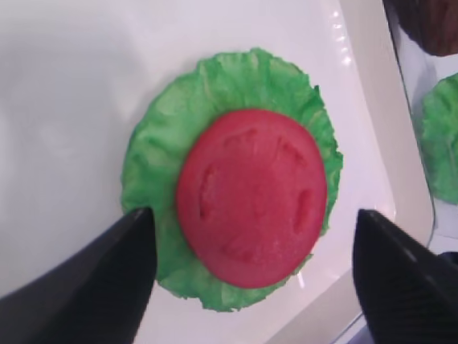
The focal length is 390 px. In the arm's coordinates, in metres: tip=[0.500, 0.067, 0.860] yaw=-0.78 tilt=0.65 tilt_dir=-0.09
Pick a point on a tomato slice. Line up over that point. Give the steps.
Tomato slice: at (252, 186)
Where the gripper would land: (196, 203)
Gap right in the picture: about 0.023 m
Gap up in the picture: about 0.006 m
Picture right, in the arm's axes = (cos(yaw), sin(yaw)) = (cos(-0.78), sin(-0.78)) = (0.711, -0.703)
Picture up, in the arm's axes = (-sin(yaw), cos(yaw)) = (0.703, 0.711)
Move = gap right * picture right + gap up * picture up = 0.023 * (0.711, -0.703) + 0.006 * (0.703, 0.711) = (0.021, -0.012) m
New position = tip + move = (0.500, 0.067) + (0.021, -0.012) = (0.521, 0.055) m
Length of the move = sqrt(0.021^2 + (-0.012)^2) = 0.024 m
Lined up already (within 0.02 m)? 0.024 >= 0.02, so no
